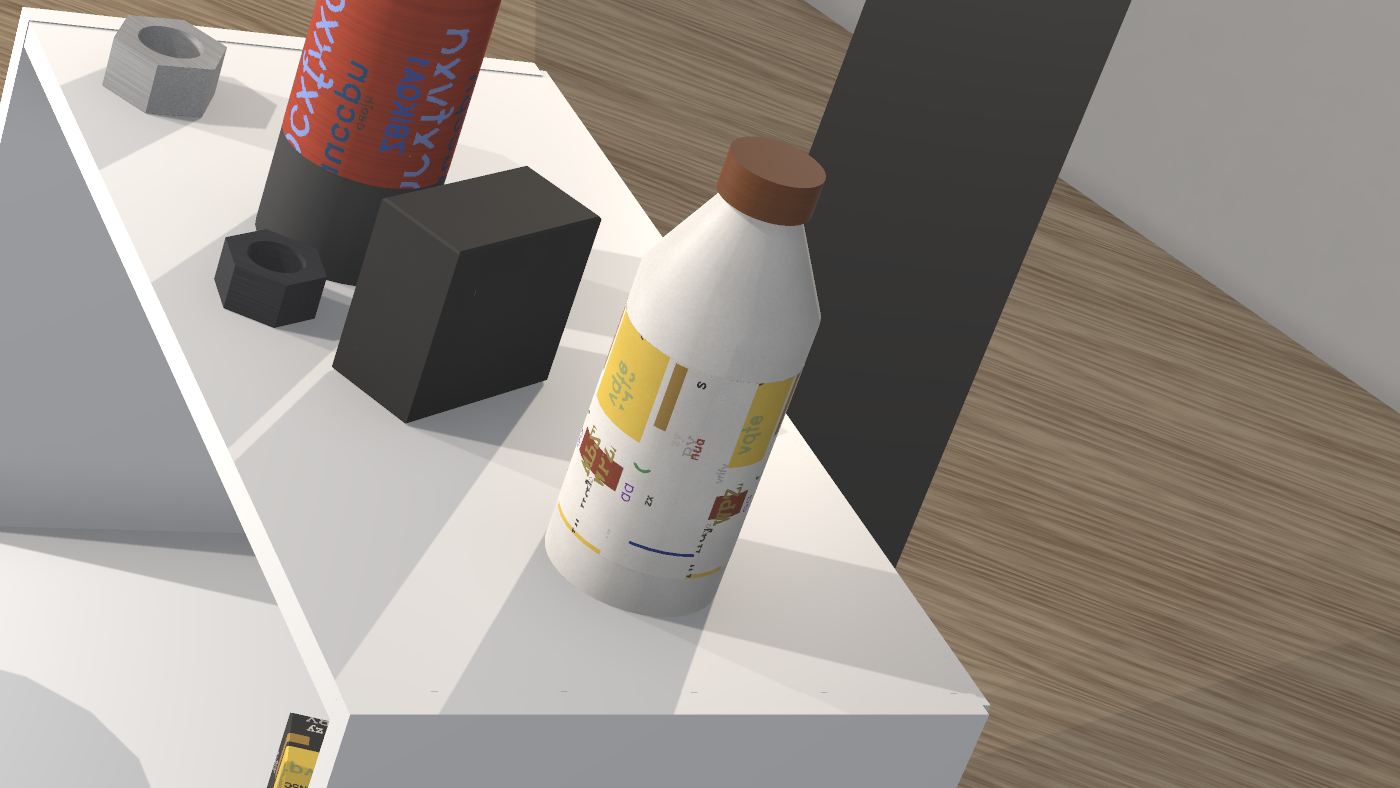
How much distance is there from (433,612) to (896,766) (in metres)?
0.157

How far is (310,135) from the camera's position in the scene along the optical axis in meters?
1.083

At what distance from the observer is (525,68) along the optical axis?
130.5 centimetres

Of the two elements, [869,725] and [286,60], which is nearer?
[869,725]

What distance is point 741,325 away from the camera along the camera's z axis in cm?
93.6

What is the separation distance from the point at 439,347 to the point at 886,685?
0.594 feet

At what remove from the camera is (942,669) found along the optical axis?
1013 millimetres

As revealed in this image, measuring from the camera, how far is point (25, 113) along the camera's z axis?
122.3 centimetres

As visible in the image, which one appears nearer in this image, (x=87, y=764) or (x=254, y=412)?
(x=254, y=412)

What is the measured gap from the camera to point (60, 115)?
1.161 meters

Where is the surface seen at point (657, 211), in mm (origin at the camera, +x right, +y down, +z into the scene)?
(-54, -232, 4039)

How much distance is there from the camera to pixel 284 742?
3.782 feet

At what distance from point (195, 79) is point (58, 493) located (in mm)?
242

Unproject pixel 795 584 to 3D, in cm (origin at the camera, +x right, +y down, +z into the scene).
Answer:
(3.1, 6.2, 102.9)

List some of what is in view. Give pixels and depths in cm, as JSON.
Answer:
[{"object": "nut", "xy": [164, 66], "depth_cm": 115.8}, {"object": "box", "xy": [464, 292], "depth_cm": 102.0}]

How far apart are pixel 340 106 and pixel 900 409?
56.05 inches

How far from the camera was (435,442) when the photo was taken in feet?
3.391

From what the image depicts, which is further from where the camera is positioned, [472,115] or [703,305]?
[472,115]
